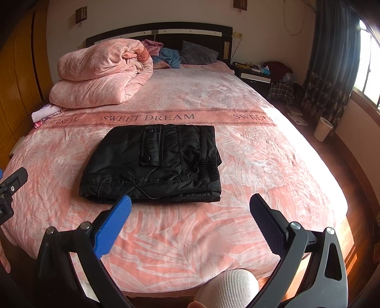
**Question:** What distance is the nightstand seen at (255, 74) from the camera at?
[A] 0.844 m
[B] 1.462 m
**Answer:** B

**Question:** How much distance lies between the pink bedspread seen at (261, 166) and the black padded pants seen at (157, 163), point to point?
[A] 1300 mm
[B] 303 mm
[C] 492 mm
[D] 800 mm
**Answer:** B

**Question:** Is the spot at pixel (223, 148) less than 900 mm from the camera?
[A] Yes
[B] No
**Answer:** A

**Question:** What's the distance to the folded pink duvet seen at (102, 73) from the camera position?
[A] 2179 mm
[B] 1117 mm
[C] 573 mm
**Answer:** C

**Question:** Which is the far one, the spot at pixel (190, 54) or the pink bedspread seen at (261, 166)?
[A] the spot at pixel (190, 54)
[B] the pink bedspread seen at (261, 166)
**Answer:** A

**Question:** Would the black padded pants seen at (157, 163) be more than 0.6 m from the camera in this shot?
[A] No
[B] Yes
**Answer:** A

